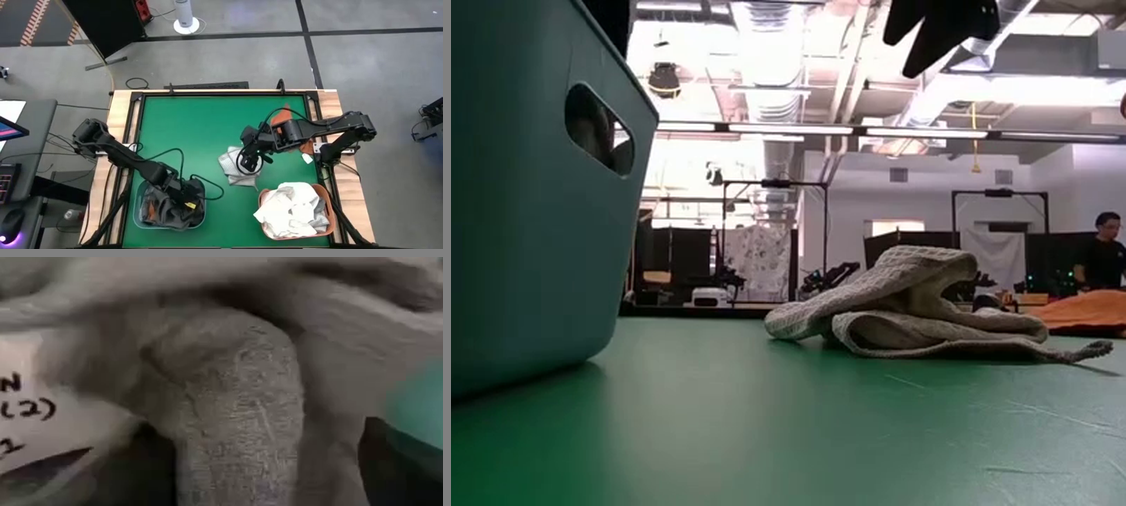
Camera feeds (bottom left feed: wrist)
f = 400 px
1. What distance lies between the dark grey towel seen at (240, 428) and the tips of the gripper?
approx. 0.024 m
